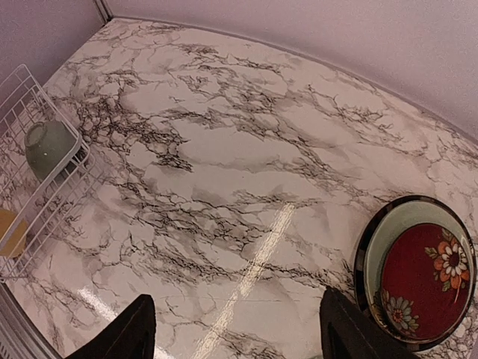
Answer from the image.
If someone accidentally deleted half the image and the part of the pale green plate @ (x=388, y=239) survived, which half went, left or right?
Left
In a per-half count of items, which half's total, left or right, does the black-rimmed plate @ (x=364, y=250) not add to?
Left
